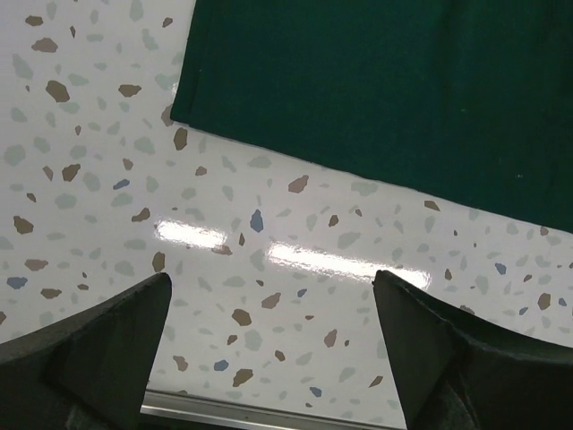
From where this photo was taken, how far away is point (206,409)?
approx. 14.3 in
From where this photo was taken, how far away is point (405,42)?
approx. 12.3 in
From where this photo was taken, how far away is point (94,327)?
approx. 3.5 in
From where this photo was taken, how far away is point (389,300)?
approx. 5.0 in
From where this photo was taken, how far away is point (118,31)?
approx. 11.8 in
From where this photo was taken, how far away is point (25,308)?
approx. 13.3 in
